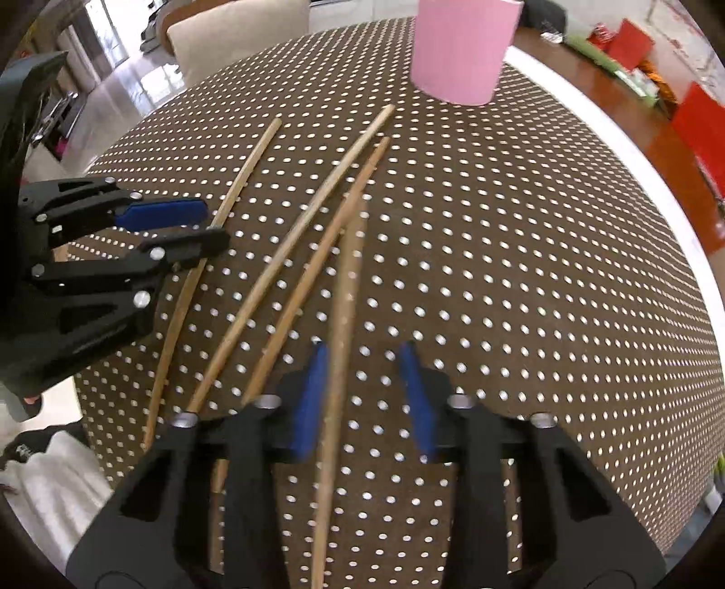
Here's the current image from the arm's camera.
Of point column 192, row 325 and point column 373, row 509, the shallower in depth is point column 373, row 509.
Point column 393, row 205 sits 16 centimetres from the camera.
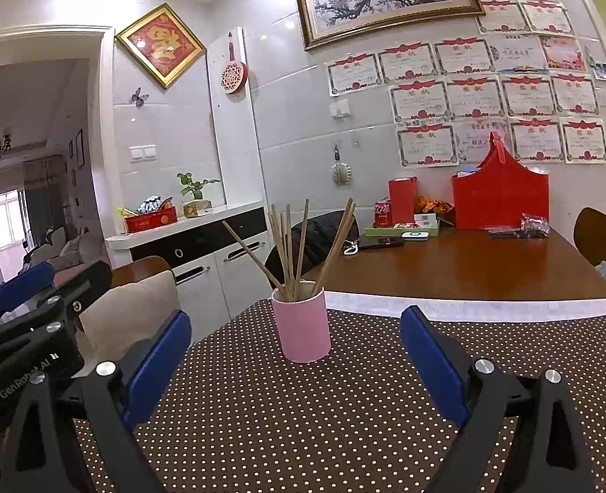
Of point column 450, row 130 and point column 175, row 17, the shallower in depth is point column 450, row 130.
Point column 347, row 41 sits 113 centimetres from the camera.
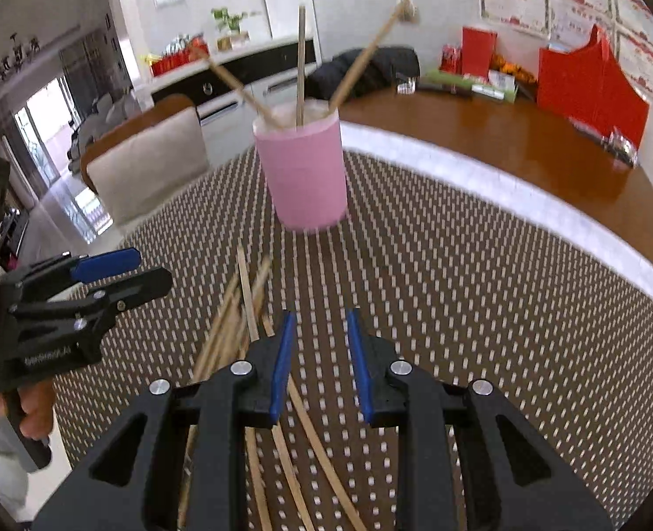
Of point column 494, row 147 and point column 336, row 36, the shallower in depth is point column 494, row 147.
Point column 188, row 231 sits 30 centimetres from the camera.
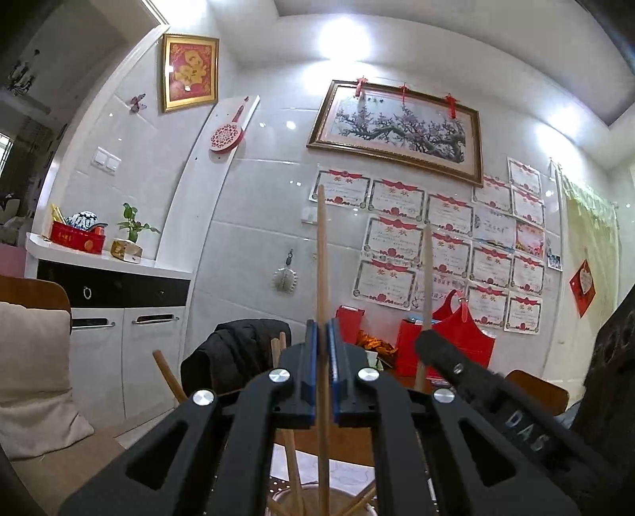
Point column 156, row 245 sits 126 centimetres from the camera.
